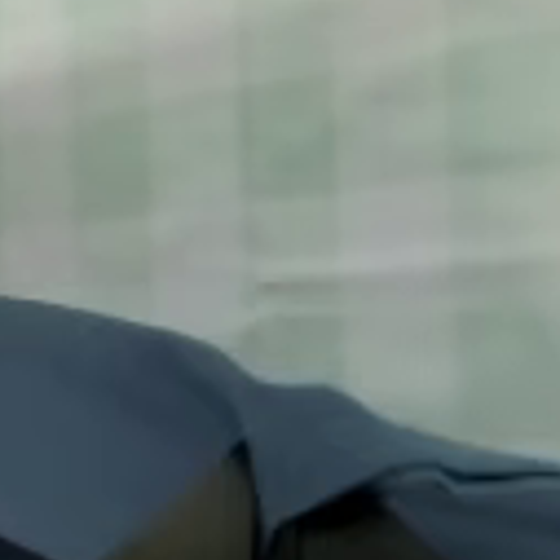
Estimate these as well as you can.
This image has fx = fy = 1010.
camera to pixel x=544, y=412 distance pls
=> Looks like 11.9 inches.
What's the depth of pixel x=500, y=253 in this frame?
=> Approximately 12.2 inches.
Pixel x=152, y=293 and pixel x=416, y=271: which is further from the camera?
=> I think pixel x=152, y=293.
Pixel x=33, y=249 is how far from the camera?
=> Looks like 16.4 inches.
